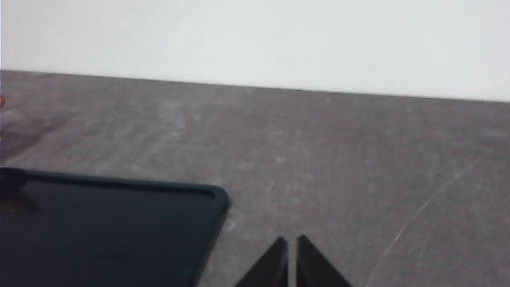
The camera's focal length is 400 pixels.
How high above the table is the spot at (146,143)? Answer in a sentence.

It's 0.0 cm up.

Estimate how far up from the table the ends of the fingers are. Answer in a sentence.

I'd estimate 14.6 cm.

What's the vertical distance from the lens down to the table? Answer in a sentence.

The camera is at 23.0 cm.

